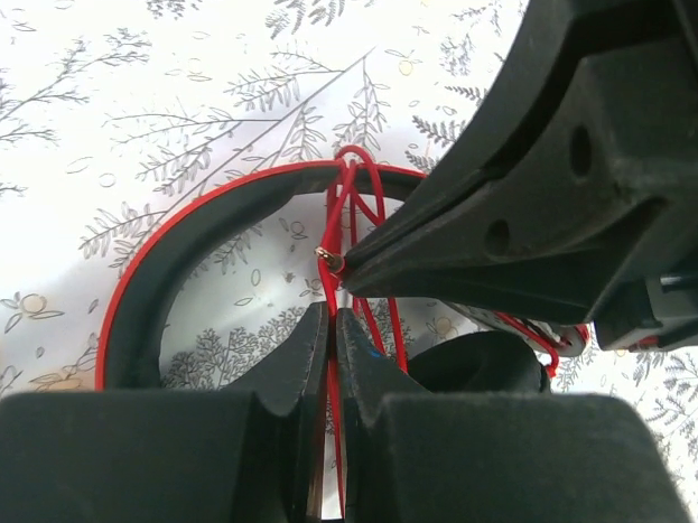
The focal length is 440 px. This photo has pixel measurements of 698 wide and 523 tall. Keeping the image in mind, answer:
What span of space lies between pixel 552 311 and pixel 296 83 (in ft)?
0.492

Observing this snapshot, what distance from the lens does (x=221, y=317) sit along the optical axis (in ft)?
0.631

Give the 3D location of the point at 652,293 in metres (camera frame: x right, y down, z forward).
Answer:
(0.065, 0.007, 0.096)

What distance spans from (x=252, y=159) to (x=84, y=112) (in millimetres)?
69

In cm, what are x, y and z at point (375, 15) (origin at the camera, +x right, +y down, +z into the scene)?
(1.4, -12.7, 22.5)

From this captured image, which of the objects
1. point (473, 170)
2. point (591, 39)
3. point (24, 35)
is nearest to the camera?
point (591, 39)

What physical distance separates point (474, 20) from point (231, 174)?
0.168 meters

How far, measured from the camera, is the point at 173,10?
0.604 feet

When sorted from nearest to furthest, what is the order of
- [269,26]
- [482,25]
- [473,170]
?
[473,170]
[269,26]
[482,25]

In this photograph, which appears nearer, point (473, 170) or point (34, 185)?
point (473, 170)

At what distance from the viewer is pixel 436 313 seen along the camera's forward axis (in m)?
0.239

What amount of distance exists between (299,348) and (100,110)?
0.455 ft

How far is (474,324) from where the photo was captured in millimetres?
248

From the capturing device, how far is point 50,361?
165 mm

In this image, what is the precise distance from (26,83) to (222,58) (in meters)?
0.077

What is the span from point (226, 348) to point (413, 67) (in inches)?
6.78

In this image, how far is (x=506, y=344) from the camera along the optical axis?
165 mm

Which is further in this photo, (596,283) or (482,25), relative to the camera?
(482,25)

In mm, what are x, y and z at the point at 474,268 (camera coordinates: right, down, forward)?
(38, 2, 133)

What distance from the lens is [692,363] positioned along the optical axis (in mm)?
337

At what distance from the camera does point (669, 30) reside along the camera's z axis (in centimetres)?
6.5

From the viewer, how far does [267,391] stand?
7.8cm

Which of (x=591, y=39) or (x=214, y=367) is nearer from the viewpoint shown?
(x=591, y=39)
